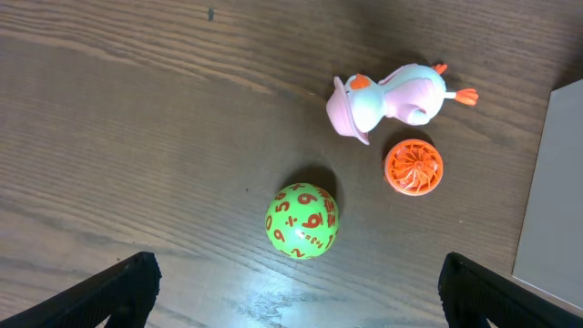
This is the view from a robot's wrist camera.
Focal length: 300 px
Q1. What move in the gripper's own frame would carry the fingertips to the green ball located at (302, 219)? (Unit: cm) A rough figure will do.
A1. right 1, down 7 and forward 12

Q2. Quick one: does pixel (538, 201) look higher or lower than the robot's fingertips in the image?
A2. higher

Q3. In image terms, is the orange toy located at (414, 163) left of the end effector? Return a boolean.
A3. false

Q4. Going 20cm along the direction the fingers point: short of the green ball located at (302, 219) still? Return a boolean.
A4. false

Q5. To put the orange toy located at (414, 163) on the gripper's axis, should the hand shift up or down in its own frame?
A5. down

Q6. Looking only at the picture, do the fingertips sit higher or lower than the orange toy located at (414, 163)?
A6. lower

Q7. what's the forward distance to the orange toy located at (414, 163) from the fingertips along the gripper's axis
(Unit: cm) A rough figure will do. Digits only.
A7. 17

